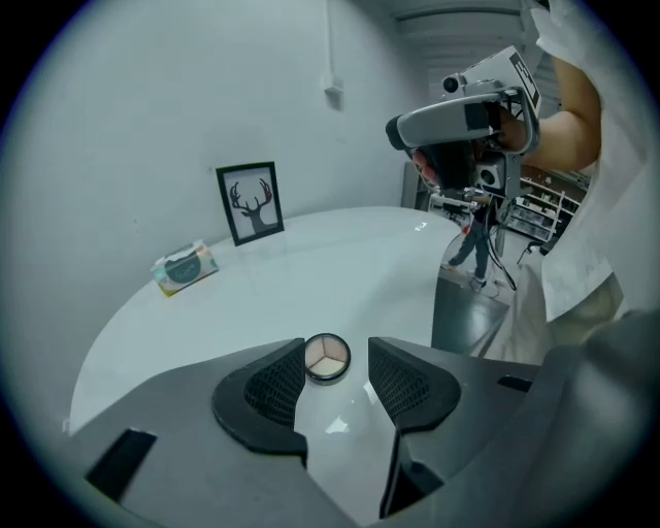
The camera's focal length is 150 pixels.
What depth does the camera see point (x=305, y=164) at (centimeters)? 56.3 centimeters
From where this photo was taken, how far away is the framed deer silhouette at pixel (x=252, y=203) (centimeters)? 37.4 centimeters
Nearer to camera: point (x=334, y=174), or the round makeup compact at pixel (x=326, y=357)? the round makeup compact at pixel (x=326, y=357)
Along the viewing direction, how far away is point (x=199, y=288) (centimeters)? 24.1 centimeters
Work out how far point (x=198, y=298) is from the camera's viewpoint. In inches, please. 8.6 inches
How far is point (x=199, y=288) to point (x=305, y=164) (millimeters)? 573 millimeters
